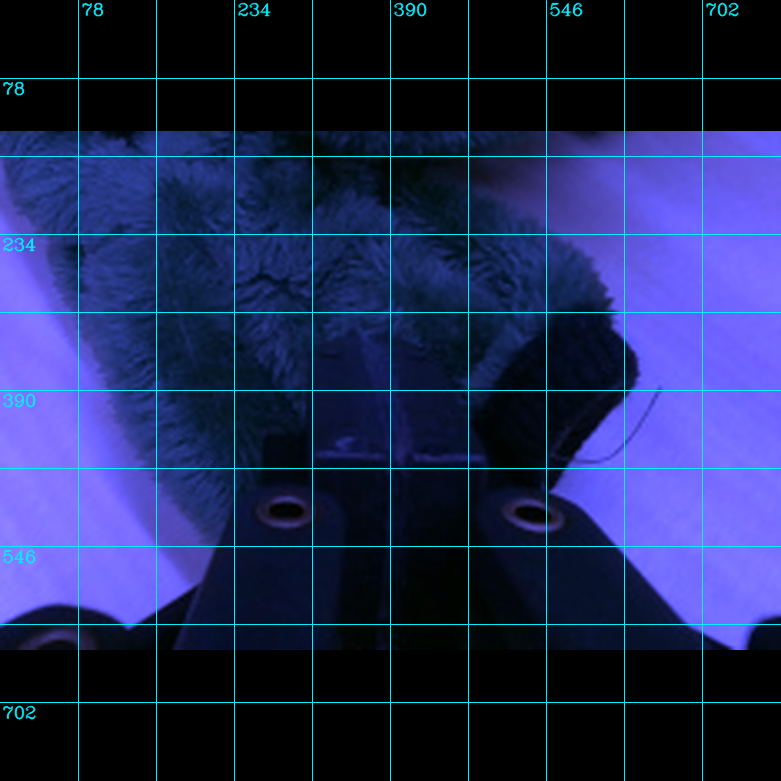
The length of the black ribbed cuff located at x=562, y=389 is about 2 cm.
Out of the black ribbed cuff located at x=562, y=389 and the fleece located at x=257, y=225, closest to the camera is the black ribbed cuff.
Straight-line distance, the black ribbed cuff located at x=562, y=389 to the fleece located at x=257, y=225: 5 cm.
